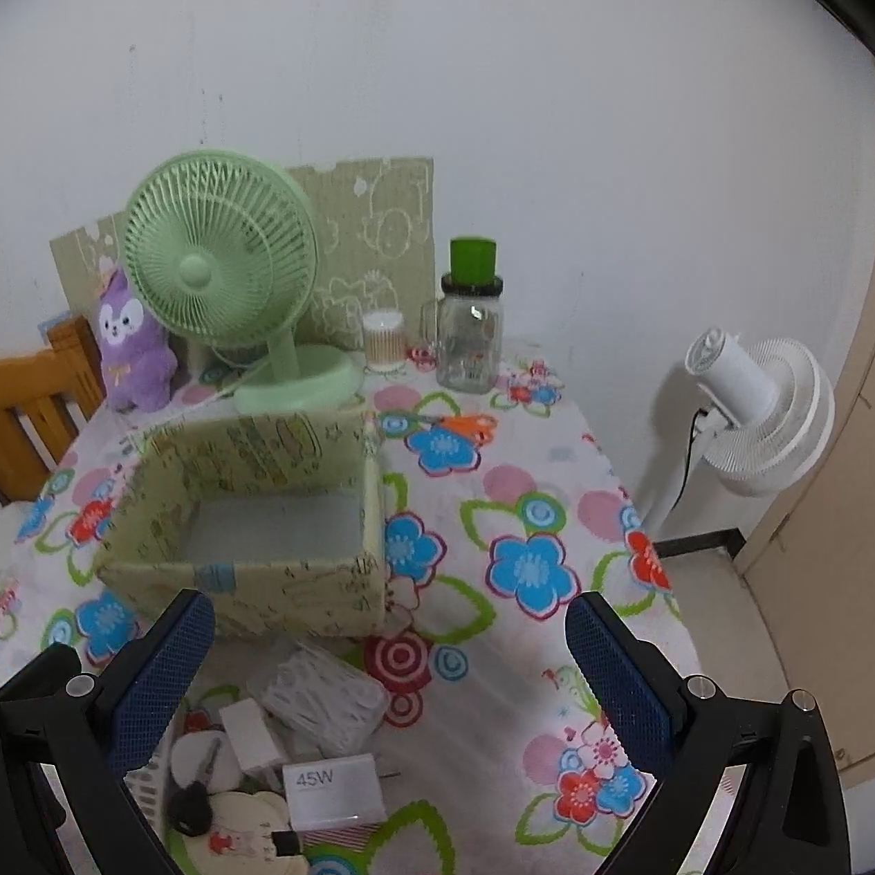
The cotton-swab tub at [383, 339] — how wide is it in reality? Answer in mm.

That'd be about 55 mm.

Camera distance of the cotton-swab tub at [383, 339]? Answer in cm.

Its depth is about 54.0 cm.

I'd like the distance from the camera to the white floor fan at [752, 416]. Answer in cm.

It's roughly 49.1 cm from the lens.

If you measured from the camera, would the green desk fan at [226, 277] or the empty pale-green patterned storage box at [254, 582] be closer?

The empty pale-green patterned storage box is closer.

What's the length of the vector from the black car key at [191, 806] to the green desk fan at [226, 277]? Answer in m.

Estimated: 0.417 m.

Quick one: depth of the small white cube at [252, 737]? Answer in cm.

21.6 cm, roughly.

